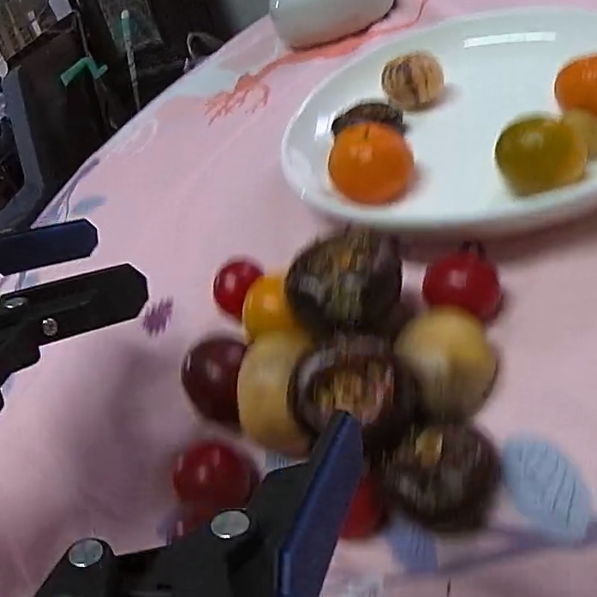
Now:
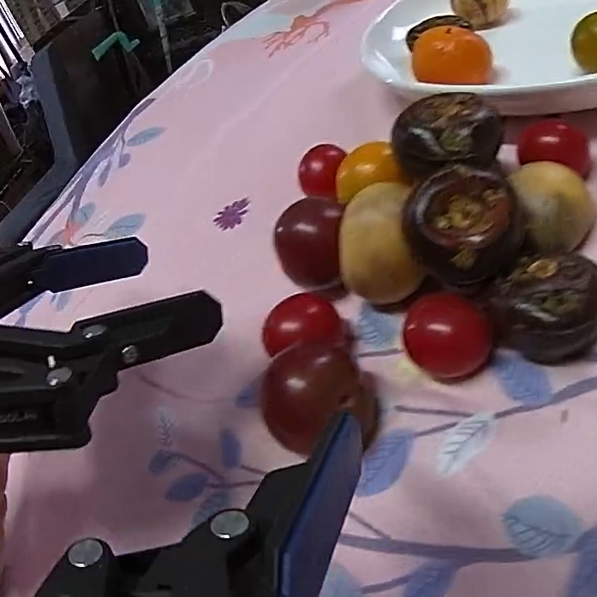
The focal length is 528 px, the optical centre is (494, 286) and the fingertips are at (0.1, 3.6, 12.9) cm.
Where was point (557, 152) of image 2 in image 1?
[462, 296]
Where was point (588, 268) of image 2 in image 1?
[476, 445]
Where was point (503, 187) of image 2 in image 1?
[388, 361]
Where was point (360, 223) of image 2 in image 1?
[254, 385]
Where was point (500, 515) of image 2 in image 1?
out of view
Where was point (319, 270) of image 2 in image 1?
[224, 414]
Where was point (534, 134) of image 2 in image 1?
[442, 269]
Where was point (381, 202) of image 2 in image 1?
[273, 363]
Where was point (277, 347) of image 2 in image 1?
[187, 495]
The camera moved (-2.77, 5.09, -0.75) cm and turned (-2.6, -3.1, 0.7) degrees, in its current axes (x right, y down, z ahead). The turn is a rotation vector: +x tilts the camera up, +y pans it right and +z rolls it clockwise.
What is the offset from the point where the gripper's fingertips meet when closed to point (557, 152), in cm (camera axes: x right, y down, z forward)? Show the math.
Match in image 1: (462, 296)
Lens distortion: small
Without the rotation = (462, 296) rotated by (2.6, 3.1, -0.7) degrees = (491, 272)
Disparity in y = 272 - 152 = 120 px
Pixels from centre = 272 - 286 = -14 px
Depth = (focal length · move down - pixels from centre · move ahead) / disparity = (528 · 5.09 - (-14) · (-0.75)) / 120 = (2687.52 - 10.5) / 120 = 2677.02 / 120 = 22.3 cm
Right of the camera = (x - centre x) · depth / focal length = (557 - 494) · 22.3 / 528 = 2.7 cm
Down from the camera = (y - centre y) · depth / focal length = (152 - 286) · 22.3 / 528 = -5.7 cm
Offset = (right, down, depth) - fingertips = (2.7, -5.7, 22.3) - (0.1, 3.6, 12.9) = (2.6, -9.3, 9.4) cm
Between the fingers? no
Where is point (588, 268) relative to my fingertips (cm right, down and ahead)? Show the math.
Match in image 1: (476, 445)
Lens distortion: small
Without the rotation = (476, 445) rotated by (2.6, 3.1, -0.7) degrees = (506, 419)
Disparity in y = 419 - 268 = 151 px
Pixels from centre = 419 - 286 = 133 px
Depth = (focal length · move down - pixels from centre · move ahead) / disparity = (528 · 5.09 - 133 · (-0.75)) / 151 = (2687.52 - (-99.75)) / 151 = 2787.27 / 151 = 18.5 cm
Right of the camera = (x - centre x) · depth / focal length = (588 - 494) · 18.5 / 528 = 3.3 cm
Down from the camera = (y - centre y) · depth / focal length = (268 - 286) · 18.5 / 528 = -0.6 cm
Offset = (right, down, depth) - fingertips = (3.3, -0.6, 18.5) - (0.1, 3.6, 12.9) = (3.2, -4.2, 5.6) cm
Between the fingers? no
